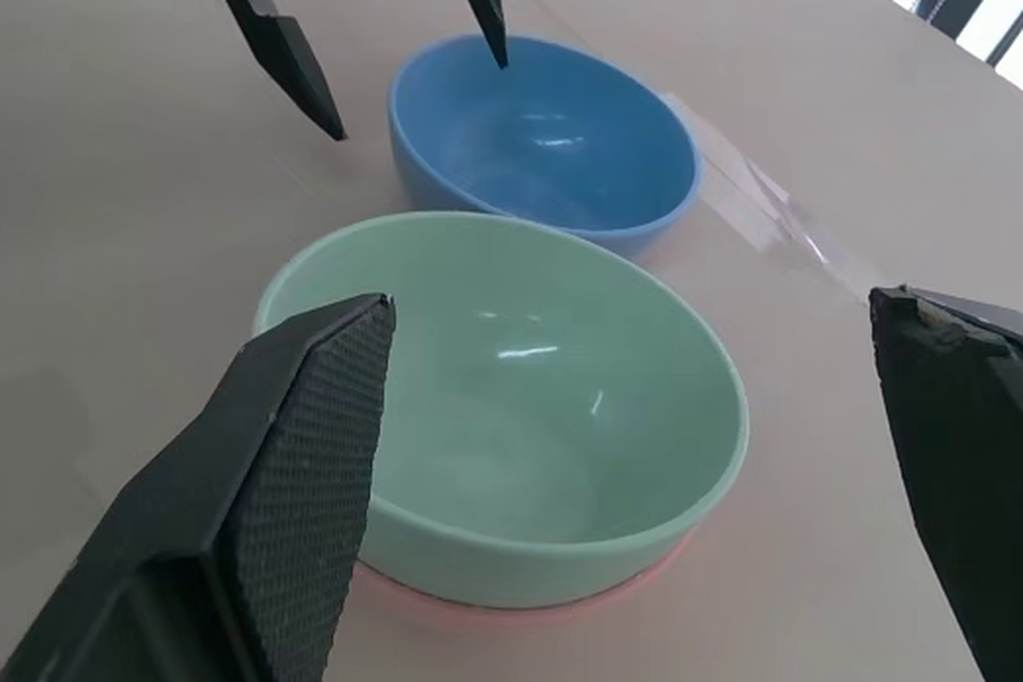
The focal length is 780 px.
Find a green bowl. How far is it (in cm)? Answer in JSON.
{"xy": [516, 387], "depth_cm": 27.4}
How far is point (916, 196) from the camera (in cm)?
48.3
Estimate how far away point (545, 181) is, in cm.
37.1
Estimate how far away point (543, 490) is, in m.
0.25
